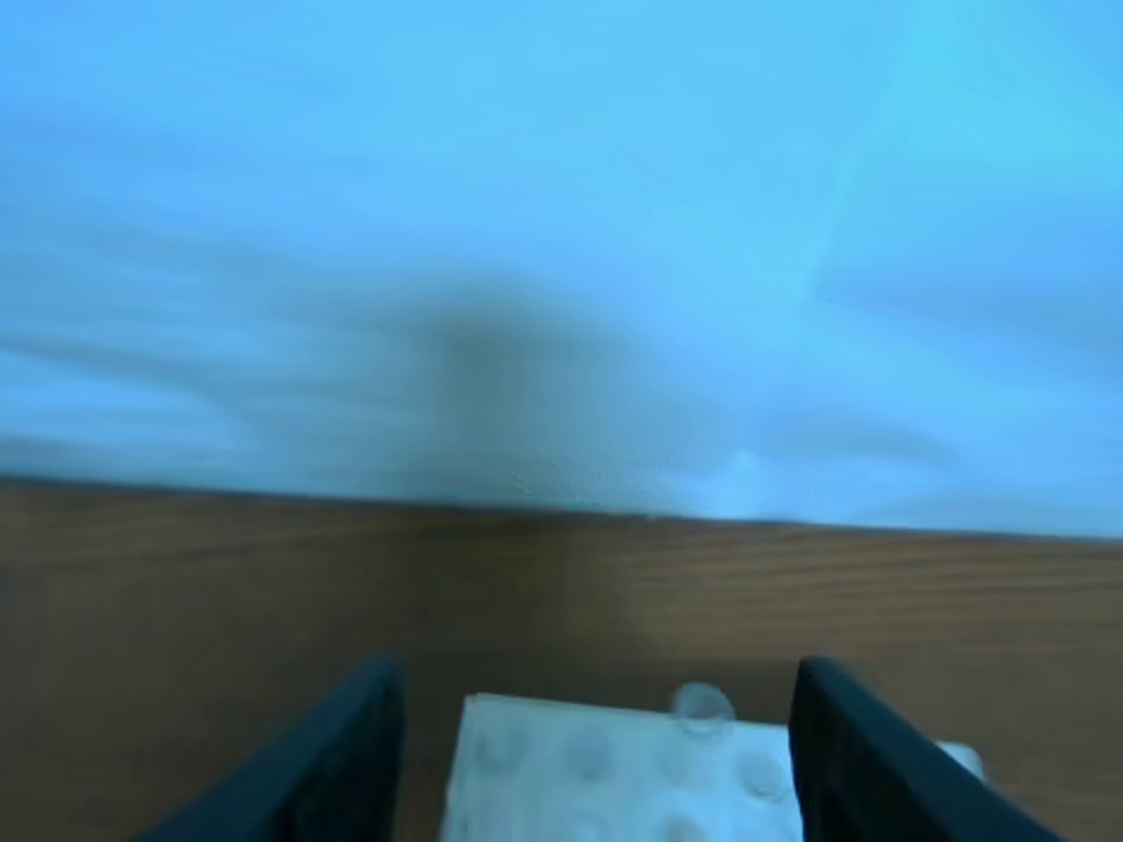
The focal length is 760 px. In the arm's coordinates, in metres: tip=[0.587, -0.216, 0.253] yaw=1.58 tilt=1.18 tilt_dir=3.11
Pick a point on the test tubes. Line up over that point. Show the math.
Test tubes: at (696, 700)
Going straight down, the gripper lands: below the image
Gap right in the image ≈ 0.050 m
Gap up in the image ≈ 0.066 m
Image right, in the arm's axes = (cos(yaw), sin(yaw)) = (cos(1.58), sin(1.58)) = (-0.009, 1.000)
Image up, in the arm's axes = (-sin(yaw), cos(yaw)) = (-1.000, -0.009)
Move = gap right * image right + gap up * image up = 0.050 * (-0.009, 1.000) + 0.066 * (-1.000, -0.009) = (-0.066, 0.049) m
New position = tip + move = (0.587, -0.216) + (-0.066, 0.049) = (0.521, -0.167) m
Distance to move = sqrt((-0.066)^2 + 0.049^2) = 0.082 m
Lined up to begin with (within 0.02 m)? 0.082 >= 0.02, so no
